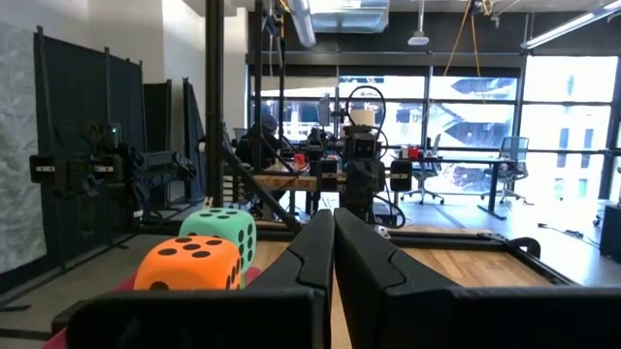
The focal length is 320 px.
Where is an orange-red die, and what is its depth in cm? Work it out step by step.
Position in the image: (192, 262)
Edge pixels: (143, 262), (240, 262)
Size in pixels = 240 - 143 = 97 px
Actual size ≈ 8.9 cm
Depth = focal length * actual size / size in pixels = 320 * 8.9 / 97 = 29.4 cm
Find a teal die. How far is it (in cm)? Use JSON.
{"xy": [227, 223], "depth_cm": 39.9}
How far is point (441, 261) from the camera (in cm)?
69.3
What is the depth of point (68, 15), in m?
2.895
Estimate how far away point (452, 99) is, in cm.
461.1
